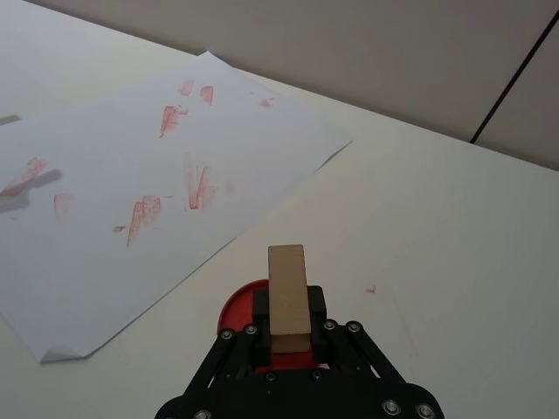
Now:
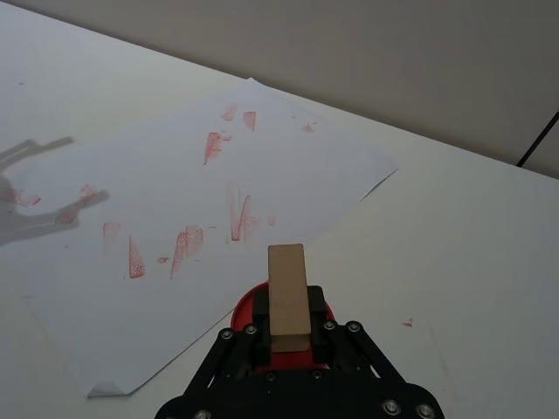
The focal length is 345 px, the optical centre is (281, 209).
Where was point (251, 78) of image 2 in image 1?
[209, 55]
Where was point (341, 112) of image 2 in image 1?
[298, 89]
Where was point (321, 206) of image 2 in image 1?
[279, 176]
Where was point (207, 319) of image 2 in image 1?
[166, 282]
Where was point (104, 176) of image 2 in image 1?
[54, 149]
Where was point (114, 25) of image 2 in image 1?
out of view
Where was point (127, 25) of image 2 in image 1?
out of view
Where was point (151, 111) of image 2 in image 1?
[104, 85]
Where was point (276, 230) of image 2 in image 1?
[234, 199]
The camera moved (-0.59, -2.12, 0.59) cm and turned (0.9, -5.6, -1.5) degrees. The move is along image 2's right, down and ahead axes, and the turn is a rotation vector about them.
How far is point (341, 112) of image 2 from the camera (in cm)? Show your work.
Match in image 1: (298, 89)
Lens distortion: small
Without the rotation = (298, 89) rotated by (-0.9, 5.6, 1.5) degrees = (335, 95)
Disparity in y = 95 − 112 = -17 px
Pixels from centre = 95 − 209 = -114 px
Depth = (focal length × move down − pixels from centre × move ahead) / disparity = (345 × (-2.12) − (-114) × 0.59) / (-17) = (-731.4 − (-67.26)) / (-17) = -664.14 / (-17) = 39.1 cm
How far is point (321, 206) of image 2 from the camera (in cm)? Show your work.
Match in image 1: (279, 176)
Lens distortion: small
Without the rotation = (279, 176) rotated by (-0.9, 5.6, 1.5) degrees = (314, 182)
Disparity in y = 182 − 206 = -24 px
Pixels from centre = 182 − 209 = -27 px
Depth = (focal length × move down − pixels from centre × move ahead) / disparity = (345 × (-2.12) − (-27) × 0.59) / (-24) = (-731.4 − (-15.93)) / (-24) = -715.47 / (-24) = 29.8 cm
